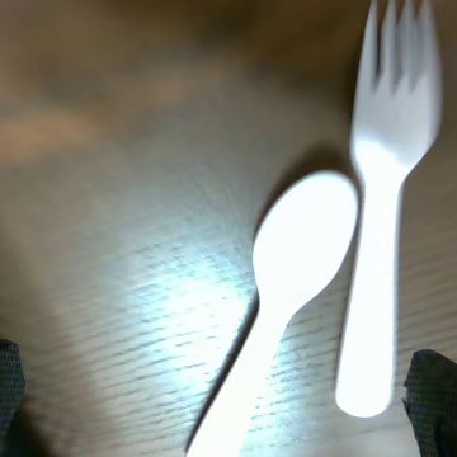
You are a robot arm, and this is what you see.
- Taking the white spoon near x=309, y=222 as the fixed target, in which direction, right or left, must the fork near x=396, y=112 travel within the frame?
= left
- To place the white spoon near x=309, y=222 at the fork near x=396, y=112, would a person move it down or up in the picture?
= up
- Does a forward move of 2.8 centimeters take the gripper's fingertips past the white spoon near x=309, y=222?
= Nope.
